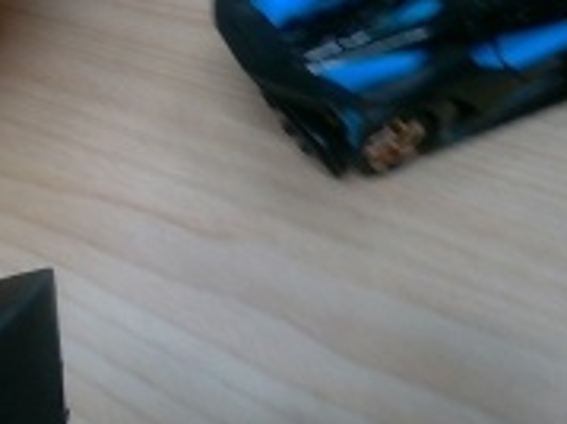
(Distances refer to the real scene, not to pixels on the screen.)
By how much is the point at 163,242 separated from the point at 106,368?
0.121ft

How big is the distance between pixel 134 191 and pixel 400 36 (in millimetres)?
81

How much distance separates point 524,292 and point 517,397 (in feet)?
0.089

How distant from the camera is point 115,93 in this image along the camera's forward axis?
0.692 ft

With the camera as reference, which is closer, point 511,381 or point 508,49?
point 511,381

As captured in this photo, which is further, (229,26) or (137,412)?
(229,26)

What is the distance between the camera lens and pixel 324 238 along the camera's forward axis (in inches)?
6.95

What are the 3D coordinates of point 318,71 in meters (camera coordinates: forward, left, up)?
(0.175, -0.008, 0.034)

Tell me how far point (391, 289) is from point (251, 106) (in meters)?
0.073

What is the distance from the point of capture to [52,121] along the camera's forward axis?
0.204 m

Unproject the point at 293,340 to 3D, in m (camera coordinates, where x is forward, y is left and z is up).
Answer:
(0.159, -0.002, -0.030)

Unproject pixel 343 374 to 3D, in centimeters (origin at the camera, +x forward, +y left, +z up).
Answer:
(15.3, -1.4, -3.7)

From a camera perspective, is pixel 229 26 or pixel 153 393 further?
pixel 229 26

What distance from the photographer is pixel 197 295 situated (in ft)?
0.548

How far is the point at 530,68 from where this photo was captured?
0.611 feet

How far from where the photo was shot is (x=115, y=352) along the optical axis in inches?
6.21

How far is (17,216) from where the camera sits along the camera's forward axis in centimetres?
18.3

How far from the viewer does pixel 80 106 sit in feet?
0.683

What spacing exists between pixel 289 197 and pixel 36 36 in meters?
0.108

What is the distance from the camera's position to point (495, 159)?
0.191 metres

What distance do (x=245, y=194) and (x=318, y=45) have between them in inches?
1.67
